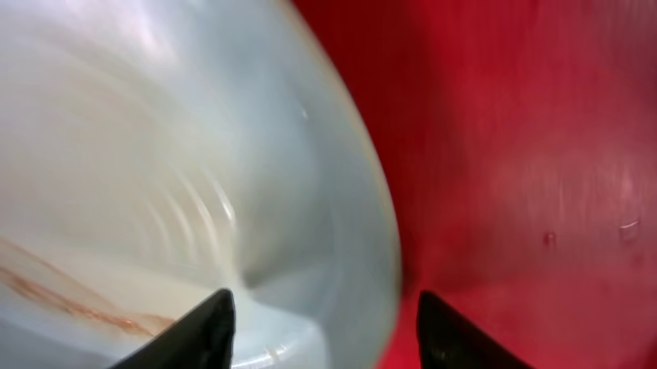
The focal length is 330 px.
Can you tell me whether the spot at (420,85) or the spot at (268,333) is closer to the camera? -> spot at (420,85)
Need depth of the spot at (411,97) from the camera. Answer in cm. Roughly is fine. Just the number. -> 7
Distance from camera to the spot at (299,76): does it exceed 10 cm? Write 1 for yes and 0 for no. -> 0
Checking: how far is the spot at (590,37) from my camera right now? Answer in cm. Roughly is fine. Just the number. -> 6
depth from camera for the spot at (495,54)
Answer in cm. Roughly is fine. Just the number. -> 7
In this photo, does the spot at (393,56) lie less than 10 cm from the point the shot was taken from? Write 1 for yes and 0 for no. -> 1
